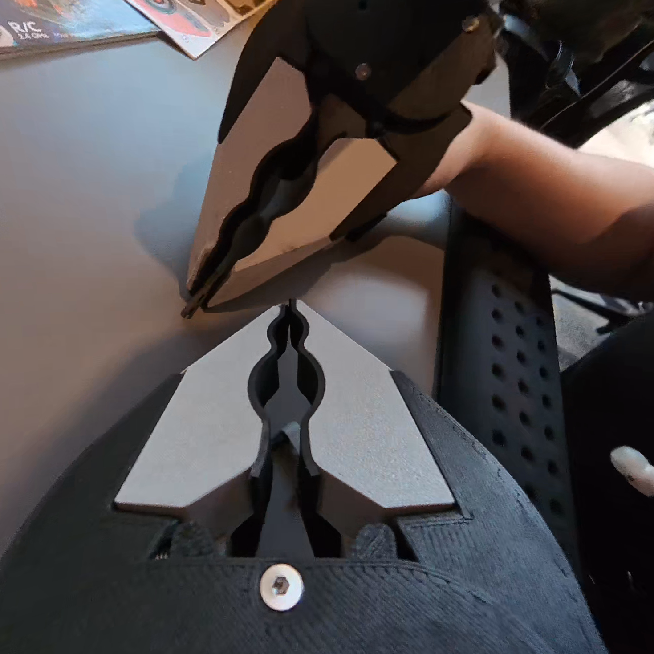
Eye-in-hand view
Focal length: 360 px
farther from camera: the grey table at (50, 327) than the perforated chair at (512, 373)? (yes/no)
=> No.
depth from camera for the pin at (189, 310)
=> 16.0 cm.
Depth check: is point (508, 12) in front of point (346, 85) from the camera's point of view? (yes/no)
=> No.
